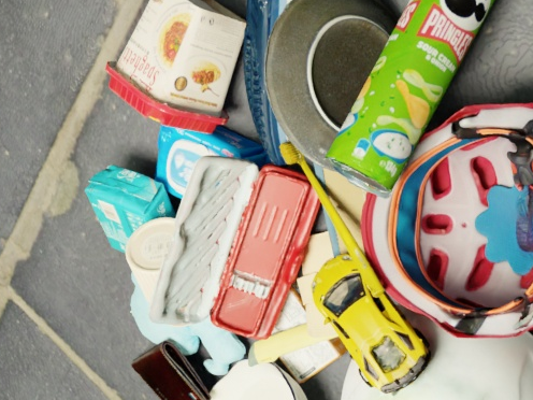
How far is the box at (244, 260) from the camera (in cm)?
107.1
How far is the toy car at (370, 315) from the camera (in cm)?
96.1
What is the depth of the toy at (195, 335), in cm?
122.4
